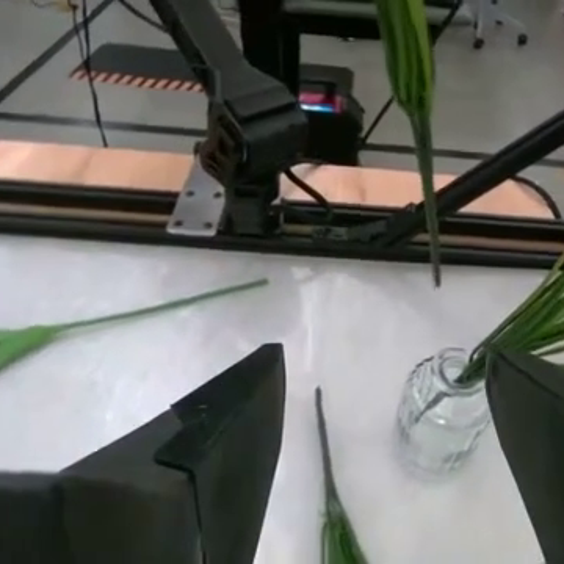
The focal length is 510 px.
[INFO] range to the stem at x=190, y=300: 0.478 m
[INFO] lateral correction for the stem at x=190, y=300: left
